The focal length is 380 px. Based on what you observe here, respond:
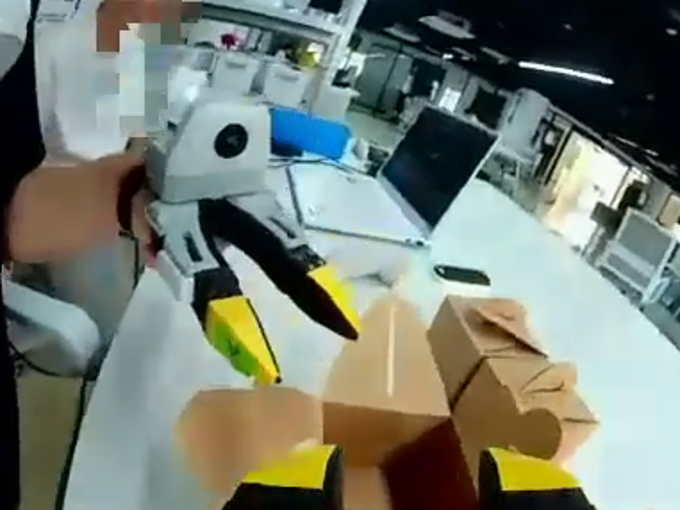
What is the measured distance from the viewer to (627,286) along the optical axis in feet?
6.889

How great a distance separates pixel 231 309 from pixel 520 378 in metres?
0.264

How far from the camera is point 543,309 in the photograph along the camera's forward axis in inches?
25.52

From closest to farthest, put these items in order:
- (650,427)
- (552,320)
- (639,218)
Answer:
(650,427), (552,320), (639,218)

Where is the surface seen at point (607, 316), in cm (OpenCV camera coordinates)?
(64.0, 14.6, 73.3)

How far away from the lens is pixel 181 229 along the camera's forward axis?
0.210 meters

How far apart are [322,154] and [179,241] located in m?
0.979

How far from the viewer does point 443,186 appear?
27.97 inches

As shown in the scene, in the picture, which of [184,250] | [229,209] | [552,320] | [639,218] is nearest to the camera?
[184,250]

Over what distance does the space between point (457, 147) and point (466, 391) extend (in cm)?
53.1

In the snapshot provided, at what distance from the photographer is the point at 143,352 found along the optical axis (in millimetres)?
313

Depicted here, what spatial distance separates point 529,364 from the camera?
0.324 meters

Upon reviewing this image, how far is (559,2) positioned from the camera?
8.646ft

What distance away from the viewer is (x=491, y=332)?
35.8 cm

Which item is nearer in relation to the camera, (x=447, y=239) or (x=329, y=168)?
(x=447, y=239)

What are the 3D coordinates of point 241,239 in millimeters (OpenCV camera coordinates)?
(-69, -11, 257)

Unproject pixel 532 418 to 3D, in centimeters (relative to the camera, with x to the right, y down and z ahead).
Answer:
(11.7, 10.2, 19.6)

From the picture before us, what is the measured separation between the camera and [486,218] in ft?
3.606

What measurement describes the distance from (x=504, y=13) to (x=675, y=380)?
4.574 m

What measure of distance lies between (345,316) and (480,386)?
0.608 ft

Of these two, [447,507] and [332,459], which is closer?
[332,459]

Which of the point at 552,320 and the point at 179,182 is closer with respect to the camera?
the point at 179,182

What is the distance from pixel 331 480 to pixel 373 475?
226 mm
